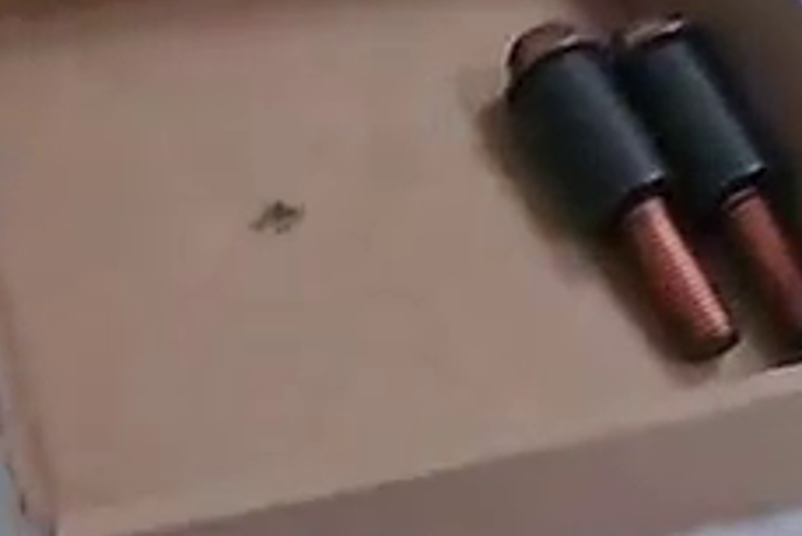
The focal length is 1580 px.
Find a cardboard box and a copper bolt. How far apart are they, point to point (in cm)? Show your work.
Cardboard box: at (302, 355), depth ≈ 28.5 cm
Copper bolt: at (674, 282), depth ≈ 28.0 cm
Difference in the image plane ≈ 6.7 cm
Depth difference = 28.5 - 28.0 = 0.5 cm
Distance = √(difference in the image plane² + depth difference²) = √(6.7² + 0.5²) = 6.7 cm
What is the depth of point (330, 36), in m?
0.331
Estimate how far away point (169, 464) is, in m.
0.271
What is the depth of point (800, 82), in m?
0.282
